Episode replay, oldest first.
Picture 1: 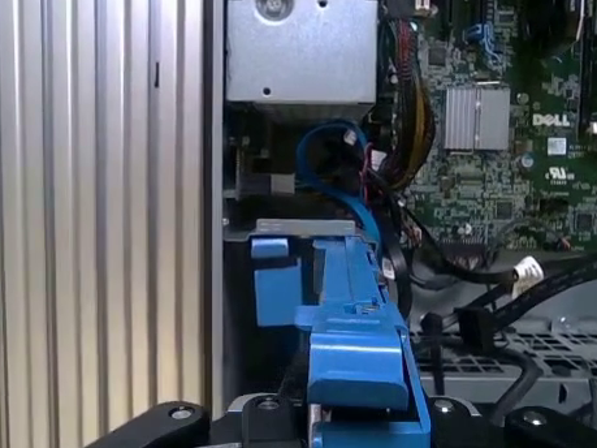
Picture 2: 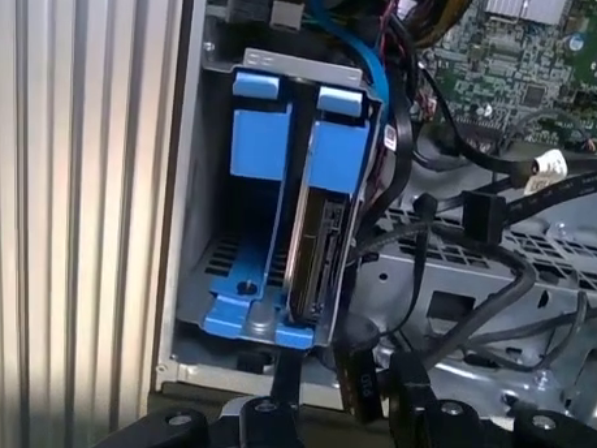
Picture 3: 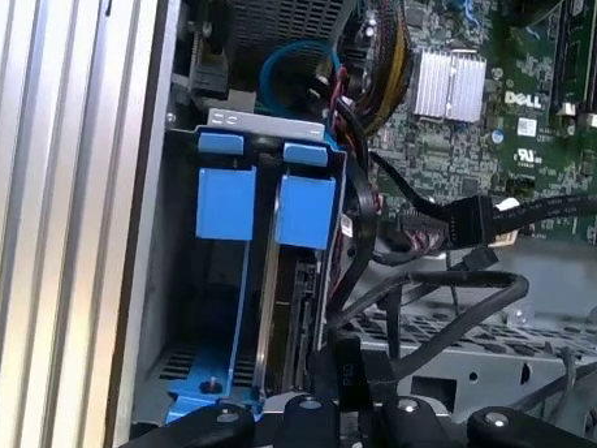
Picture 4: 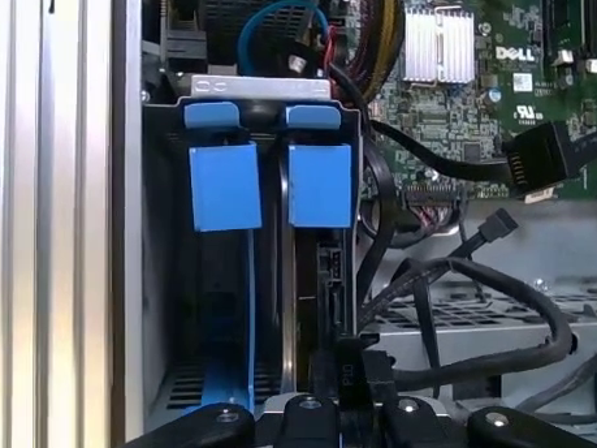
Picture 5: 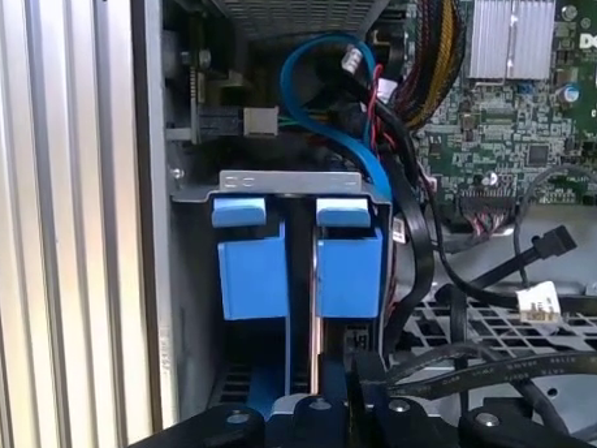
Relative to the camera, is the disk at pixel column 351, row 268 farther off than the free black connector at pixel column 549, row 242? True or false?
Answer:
false
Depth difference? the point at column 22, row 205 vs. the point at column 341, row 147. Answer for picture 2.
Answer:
Estimated 187 mm.
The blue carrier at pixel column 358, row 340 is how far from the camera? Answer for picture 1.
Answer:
Roughly 115 mm.
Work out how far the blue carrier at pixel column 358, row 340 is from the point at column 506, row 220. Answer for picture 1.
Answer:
Best guess: 281 mm.
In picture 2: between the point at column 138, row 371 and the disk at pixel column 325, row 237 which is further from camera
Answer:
I think the point at column 138, row 371.
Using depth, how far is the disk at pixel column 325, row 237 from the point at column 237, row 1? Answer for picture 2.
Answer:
99 mm
